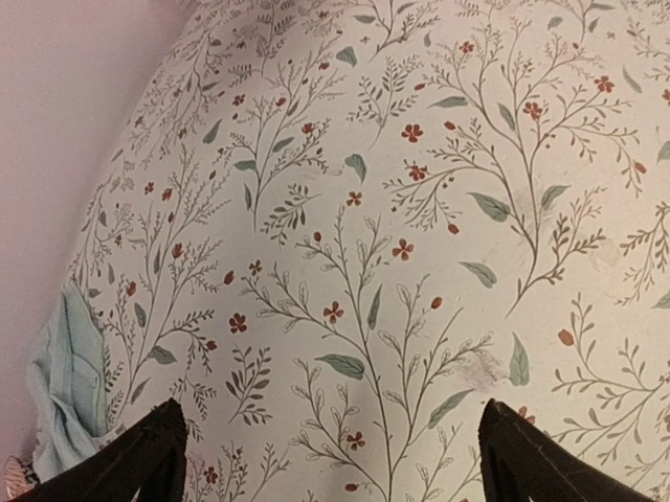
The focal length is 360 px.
required lateral move for the pale aqua towel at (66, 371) = left
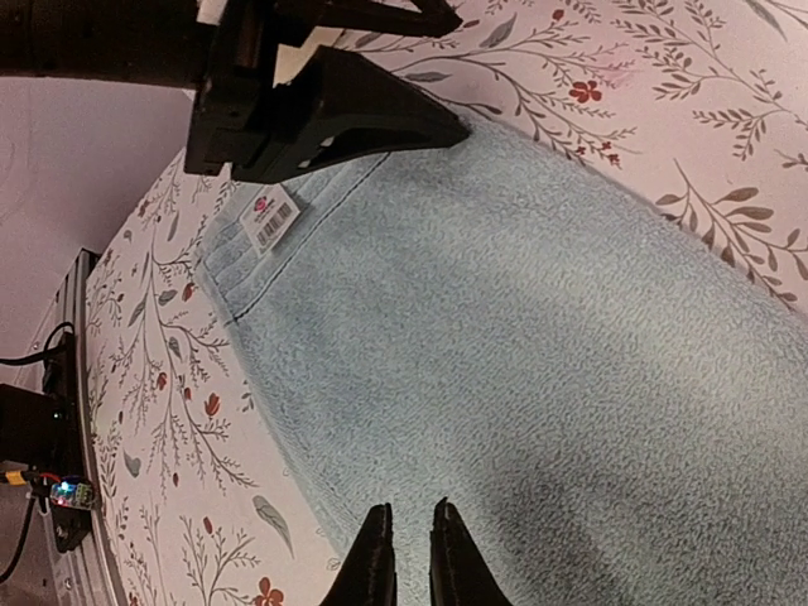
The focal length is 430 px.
required lateral move for the towel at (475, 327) = right
